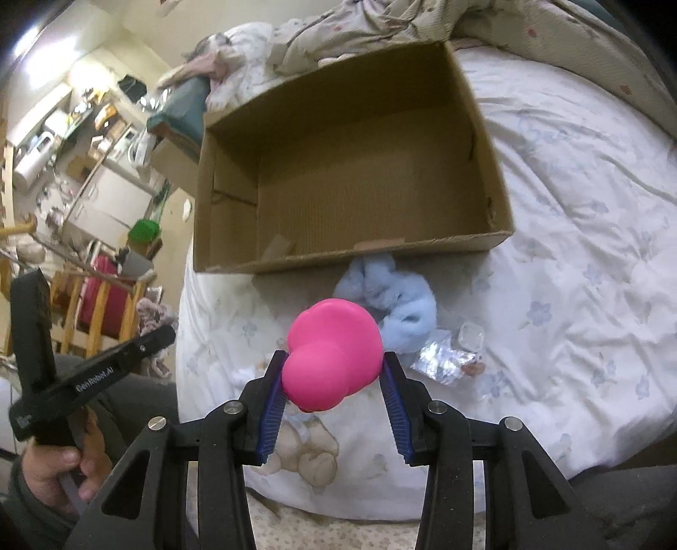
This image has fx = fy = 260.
### Check whether the distance from the camera to the spot at pixel (395, 295) is below 40 cm. True or false?
True

### From this vantage point, how far off is the spot at (334, 360)? A rough figure will do. Tell me briefly.
That's 9 cm.

### What's the range from the camera to the spot at (471, 337)? A rough figure will do. Tell me briefly.
Close to 18 cm.

### Is distance camera to the spot at pixel (229, 380) smaller than 20 cm? True or false?
False

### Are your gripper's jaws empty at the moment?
No, they aren't.

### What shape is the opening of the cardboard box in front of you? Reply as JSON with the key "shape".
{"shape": "rectangular"}

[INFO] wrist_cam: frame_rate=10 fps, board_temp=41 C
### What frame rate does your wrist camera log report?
10 fps

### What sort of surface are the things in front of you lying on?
A bed with a floral sheet

